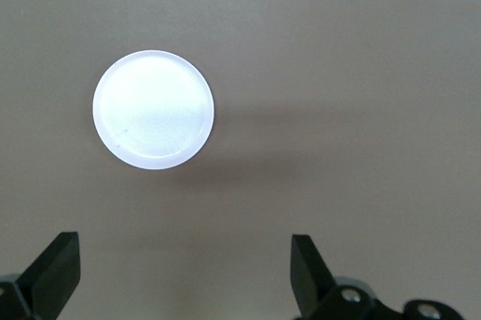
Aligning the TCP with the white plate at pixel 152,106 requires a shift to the left.
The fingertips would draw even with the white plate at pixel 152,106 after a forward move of 396mm.
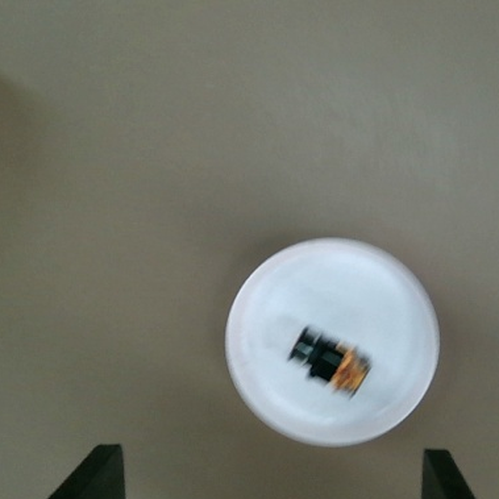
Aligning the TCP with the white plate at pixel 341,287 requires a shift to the right.
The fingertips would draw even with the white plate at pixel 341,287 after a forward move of 280mm.
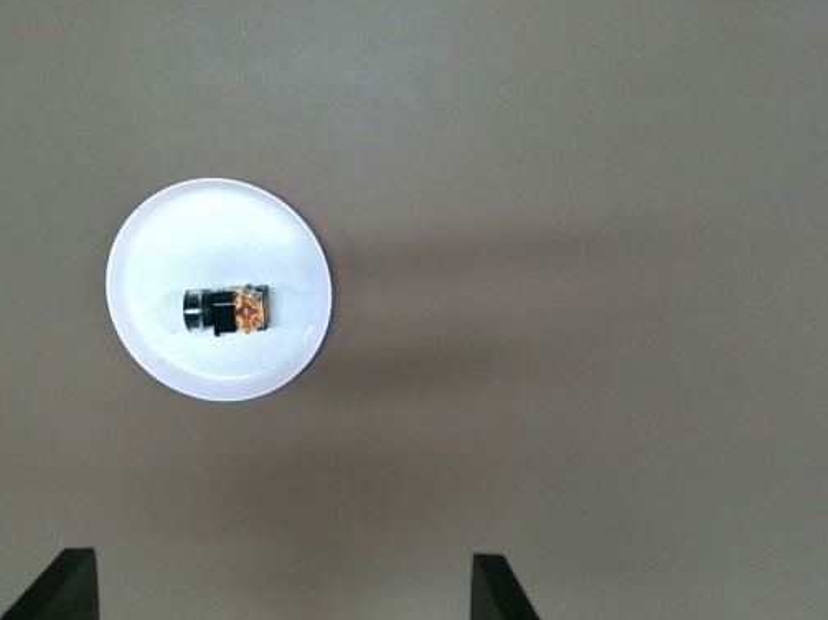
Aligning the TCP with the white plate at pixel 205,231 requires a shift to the left.
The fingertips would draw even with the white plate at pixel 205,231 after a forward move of 360mm.
